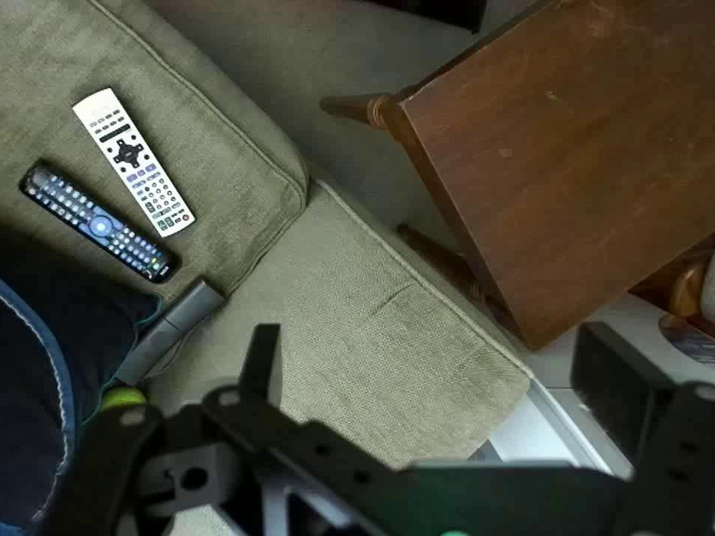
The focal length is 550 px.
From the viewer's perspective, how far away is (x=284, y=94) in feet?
3.71

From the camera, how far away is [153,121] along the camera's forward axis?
674mm

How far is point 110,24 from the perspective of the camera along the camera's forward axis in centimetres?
63.8

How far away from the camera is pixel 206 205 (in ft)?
2.38

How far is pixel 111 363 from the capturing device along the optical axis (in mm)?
640

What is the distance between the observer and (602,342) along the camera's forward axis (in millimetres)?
147

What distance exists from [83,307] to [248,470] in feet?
1.96

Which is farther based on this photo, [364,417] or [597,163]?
[597,163]

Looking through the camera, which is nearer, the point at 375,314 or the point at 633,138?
the point at 375,314

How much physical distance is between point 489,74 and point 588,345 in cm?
53.9

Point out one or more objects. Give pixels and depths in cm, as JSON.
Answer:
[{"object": "brown table", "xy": [599, 164], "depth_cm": 69.4}, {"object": "sofa", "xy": [354, 334], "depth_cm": 60.9}, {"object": "black remote", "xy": [100, 222], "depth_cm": 66.9}, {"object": "white remote", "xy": [133, 161], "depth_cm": 66.3}, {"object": "dark grey bar", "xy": [170, 331], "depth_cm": 76.3}]

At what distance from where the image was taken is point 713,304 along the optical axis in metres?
0.99

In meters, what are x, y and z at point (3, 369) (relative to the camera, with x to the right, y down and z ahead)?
(-0.353, 0.101, 0.526)

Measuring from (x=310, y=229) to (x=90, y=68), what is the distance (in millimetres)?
332

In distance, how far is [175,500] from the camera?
11.0cm

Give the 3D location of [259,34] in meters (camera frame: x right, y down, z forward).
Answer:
(-0.196, -0.465, 1.083)

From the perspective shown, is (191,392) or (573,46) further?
(191,392)

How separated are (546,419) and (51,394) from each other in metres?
0.55
